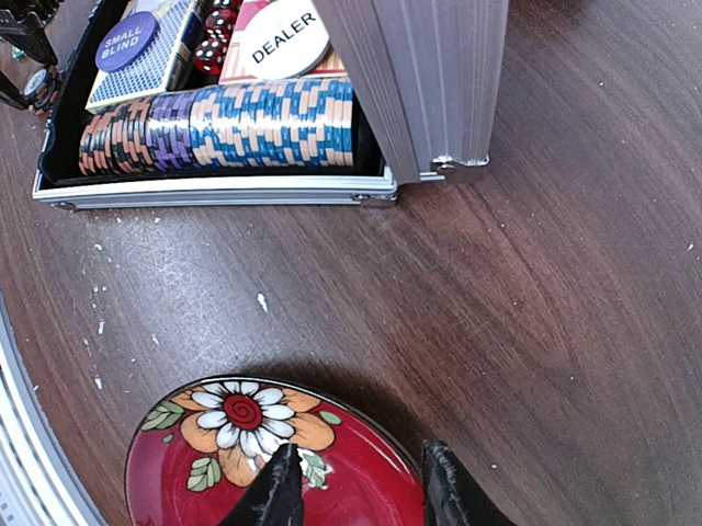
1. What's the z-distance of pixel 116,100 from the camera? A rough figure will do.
It's about 17 cm away.
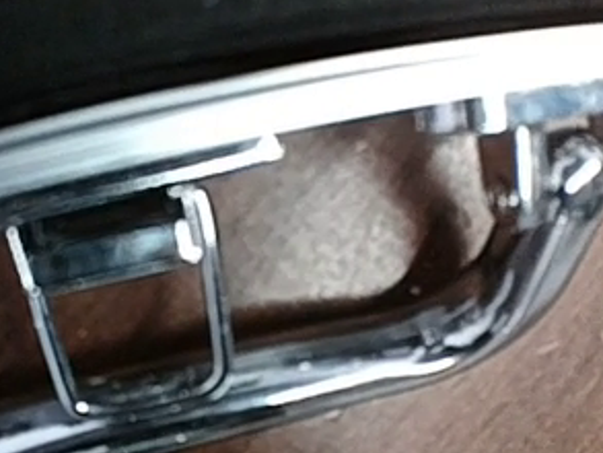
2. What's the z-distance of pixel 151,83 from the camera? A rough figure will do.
It's about 5 cm away.
